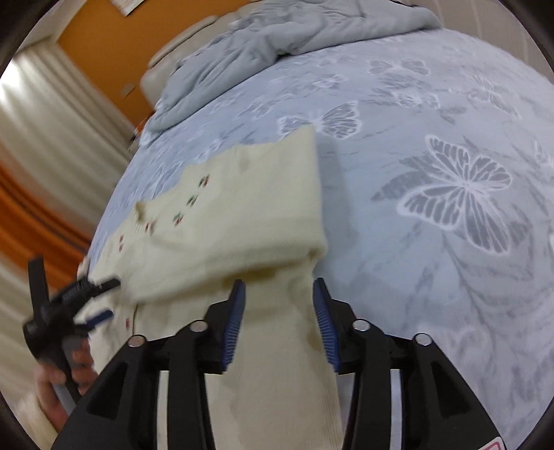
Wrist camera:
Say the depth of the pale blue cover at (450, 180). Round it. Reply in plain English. I'd estimate 14 centimetres.
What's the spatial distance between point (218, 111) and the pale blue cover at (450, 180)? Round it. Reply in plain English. About 61 centimetres, straight-line.
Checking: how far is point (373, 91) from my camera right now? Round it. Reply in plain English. It's roughly 26 centimetres from the lens.
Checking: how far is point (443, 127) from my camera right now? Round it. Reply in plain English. Point (443, 127) sits about 17 centimetres away.
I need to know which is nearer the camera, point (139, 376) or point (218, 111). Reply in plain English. Going with point (139, 376).
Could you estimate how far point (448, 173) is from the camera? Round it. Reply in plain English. 15 centimetres or so.
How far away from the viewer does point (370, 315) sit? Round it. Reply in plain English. Approximately 13 centimetres.
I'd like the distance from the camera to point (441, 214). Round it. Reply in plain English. Somewhere near 13 centimetres.
